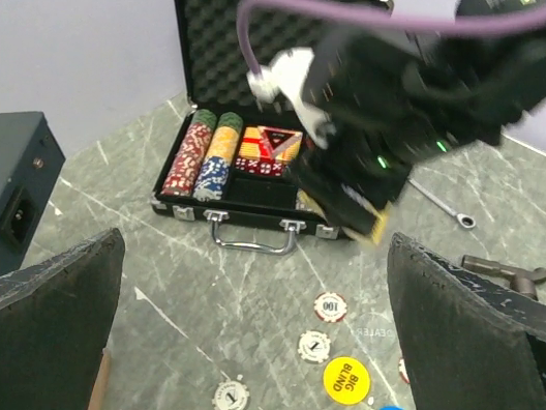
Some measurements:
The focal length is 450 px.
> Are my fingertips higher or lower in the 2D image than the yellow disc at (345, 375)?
higher
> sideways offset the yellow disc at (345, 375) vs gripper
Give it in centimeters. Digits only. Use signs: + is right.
+8.5
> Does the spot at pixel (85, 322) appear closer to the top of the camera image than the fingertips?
no
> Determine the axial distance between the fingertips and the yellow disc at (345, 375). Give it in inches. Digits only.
2.7
